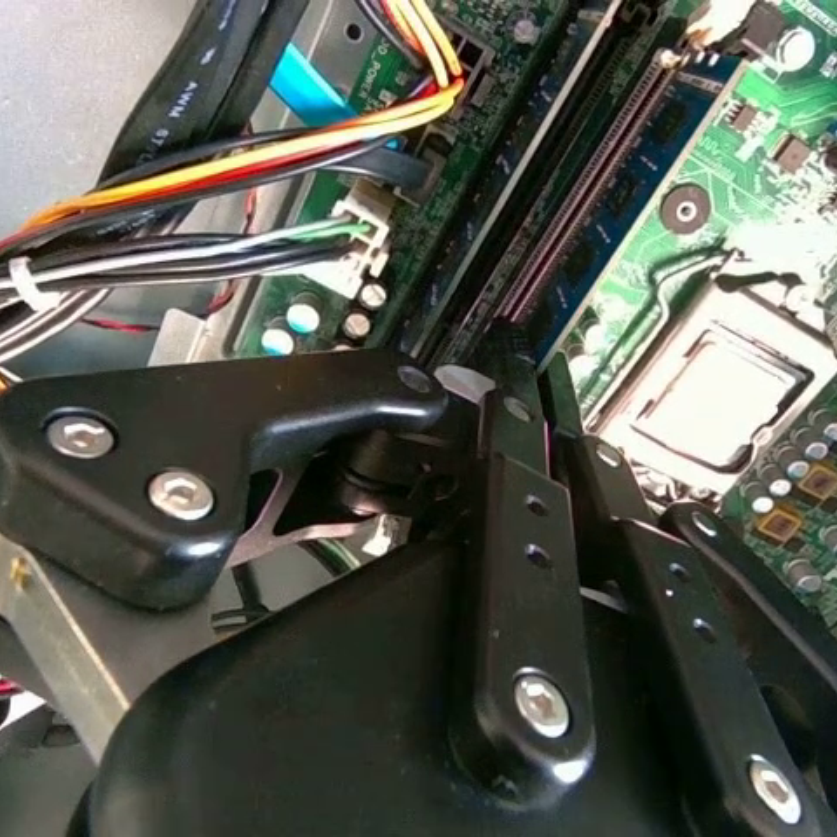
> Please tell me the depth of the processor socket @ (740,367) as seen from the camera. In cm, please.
approx. 18.0 cm
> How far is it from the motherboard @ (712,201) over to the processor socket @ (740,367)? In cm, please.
approx. 4.4 cm
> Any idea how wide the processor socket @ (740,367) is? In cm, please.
approx. 5.4 cm
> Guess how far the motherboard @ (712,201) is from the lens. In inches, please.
approx. 6.4 in
